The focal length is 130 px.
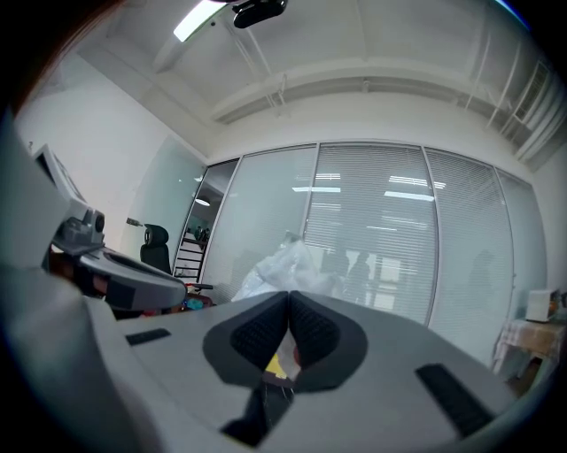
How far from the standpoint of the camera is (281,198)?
1267mm

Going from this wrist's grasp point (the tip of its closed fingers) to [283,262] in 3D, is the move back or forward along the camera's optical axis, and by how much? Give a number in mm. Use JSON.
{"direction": "forward", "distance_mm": 21}

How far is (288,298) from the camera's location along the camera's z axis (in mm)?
99

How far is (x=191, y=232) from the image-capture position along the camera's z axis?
7.107 feet

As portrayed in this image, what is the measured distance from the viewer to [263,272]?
129 millimetres

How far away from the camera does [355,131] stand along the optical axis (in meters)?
1.179

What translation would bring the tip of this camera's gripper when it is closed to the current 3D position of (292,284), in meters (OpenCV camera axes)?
(0.012, 0.002, 0.010)

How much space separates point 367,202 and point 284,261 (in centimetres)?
106.6

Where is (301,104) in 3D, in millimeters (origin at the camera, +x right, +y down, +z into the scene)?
(225, -1872, 1654)

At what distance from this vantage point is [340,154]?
46.24 inches

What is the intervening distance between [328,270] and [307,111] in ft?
6.680

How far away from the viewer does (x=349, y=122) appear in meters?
1.245

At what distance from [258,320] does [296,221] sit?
1.080 m

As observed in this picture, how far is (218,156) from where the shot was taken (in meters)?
2.008

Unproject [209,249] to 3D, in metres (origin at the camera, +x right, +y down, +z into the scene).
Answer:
(-0.914, 0.286, 1.427)

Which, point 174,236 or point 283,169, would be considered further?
point 174,236

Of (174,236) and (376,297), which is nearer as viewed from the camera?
(376,297)

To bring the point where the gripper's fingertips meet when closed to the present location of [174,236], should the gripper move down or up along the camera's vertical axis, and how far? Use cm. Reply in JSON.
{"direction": "down", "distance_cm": 13.4}

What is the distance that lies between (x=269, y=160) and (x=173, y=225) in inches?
69.13

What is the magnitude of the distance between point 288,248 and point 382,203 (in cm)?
108.6

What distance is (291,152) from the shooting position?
1410mm

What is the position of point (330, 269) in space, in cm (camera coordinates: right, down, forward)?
(31.3, 32.7, 92.3)

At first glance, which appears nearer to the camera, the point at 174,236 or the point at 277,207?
the point at 277,207

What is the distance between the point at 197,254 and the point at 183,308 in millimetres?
2022

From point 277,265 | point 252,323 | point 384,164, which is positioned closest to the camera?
point 252,323

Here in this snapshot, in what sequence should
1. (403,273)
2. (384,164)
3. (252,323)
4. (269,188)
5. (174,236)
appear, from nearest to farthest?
1. (252,323)
2. (403,273)
3. (384,164)
4. (269,188)
5. (174,236)

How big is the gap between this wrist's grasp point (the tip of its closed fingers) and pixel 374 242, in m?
0.983
